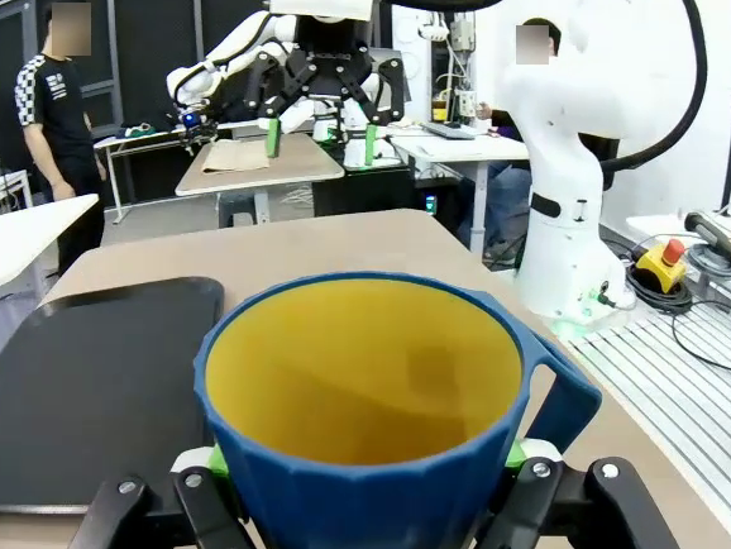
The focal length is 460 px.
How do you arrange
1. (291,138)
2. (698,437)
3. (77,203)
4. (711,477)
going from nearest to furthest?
(711,477) → (698,437) → (77,203) → (291,138)

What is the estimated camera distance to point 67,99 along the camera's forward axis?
1.637 metres

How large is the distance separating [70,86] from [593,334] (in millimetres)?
2182

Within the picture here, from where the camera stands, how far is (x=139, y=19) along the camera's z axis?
138.97 inches

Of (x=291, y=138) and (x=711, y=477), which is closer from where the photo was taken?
(x=711, y=477)

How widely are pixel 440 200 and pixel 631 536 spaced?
2.662 m

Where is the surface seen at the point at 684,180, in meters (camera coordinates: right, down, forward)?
(1.759, -0.527, 2.053)

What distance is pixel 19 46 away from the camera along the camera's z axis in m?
3.359

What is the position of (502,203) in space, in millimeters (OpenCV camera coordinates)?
(692, -362, 2221)

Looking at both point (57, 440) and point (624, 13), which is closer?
point (57, 440)

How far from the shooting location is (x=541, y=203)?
64.3 cm

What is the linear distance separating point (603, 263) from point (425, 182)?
6.665 ft

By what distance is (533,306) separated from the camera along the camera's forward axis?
69.1cm

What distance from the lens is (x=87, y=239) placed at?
1.785 meters

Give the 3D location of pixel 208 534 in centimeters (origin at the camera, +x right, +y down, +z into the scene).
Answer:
(-3.2, 5.2, 7.7)

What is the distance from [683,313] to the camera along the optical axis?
0.683m

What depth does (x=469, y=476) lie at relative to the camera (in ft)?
0.255

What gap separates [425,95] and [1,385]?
11.767ft

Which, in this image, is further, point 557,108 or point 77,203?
point 77,203

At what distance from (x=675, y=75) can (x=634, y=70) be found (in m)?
2.162

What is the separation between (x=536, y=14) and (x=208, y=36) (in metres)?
2.967

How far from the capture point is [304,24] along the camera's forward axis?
0.367 m

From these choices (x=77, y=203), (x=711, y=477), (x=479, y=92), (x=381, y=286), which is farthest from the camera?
(x=479, y=92)
